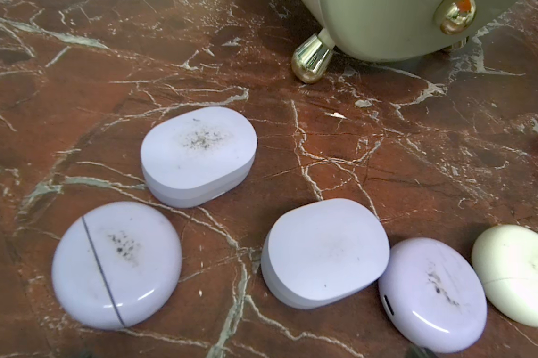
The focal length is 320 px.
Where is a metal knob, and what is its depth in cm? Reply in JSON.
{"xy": [456, 13], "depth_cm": 19.6}
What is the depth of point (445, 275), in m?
0.149
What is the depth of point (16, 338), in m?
0.124
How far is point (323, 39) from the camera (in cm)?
21.0
